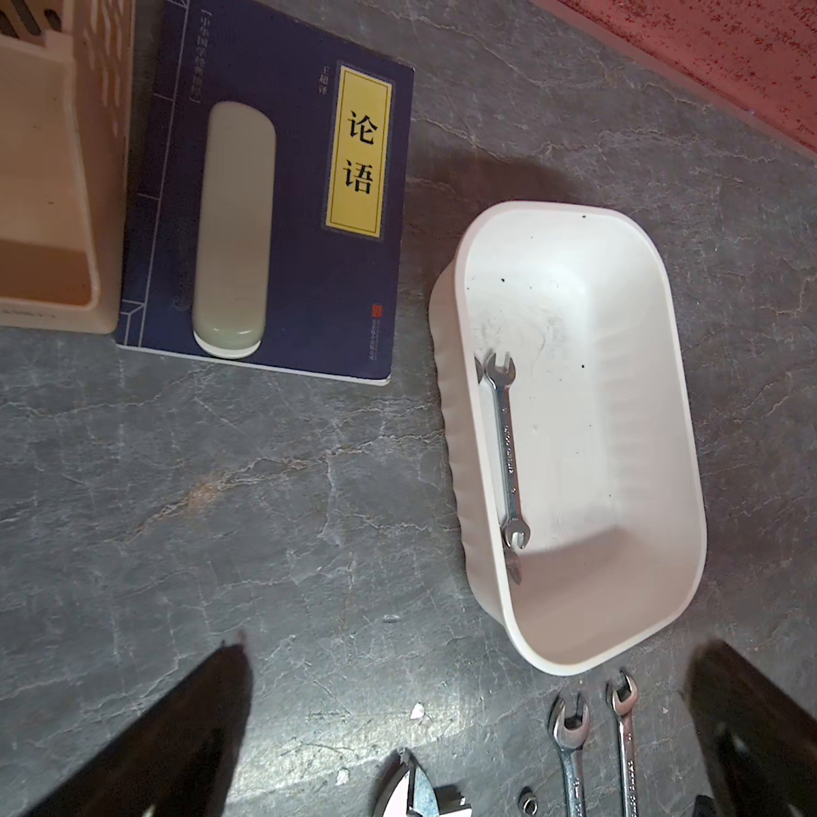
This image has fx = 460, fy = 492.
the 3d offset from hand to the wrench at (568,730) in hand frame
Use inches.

2.7 to the right, 9.7 down, 5.0 forward

